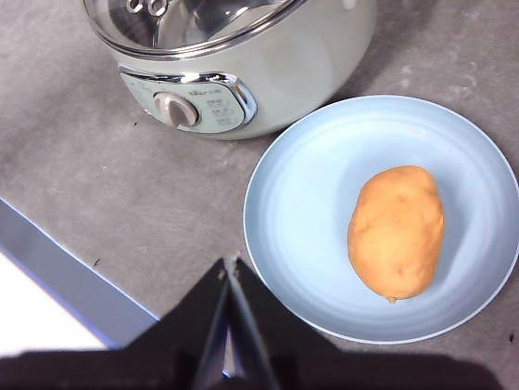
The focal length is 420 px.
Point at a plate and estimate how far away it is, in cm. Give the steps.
Position in the image: (315, 200)
Edges: (380, 95), (380, 344)
Size in the image = 344 - 95 = 249 px
True size ~ 19.8 cm
Depth = focal length * true size / size in the image = 420 * 19.8 / 249 = 33.4 cm
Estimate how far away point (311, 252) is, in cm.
34.4
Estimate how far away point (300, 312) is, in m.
0.321
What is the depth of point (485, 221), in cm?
30.9
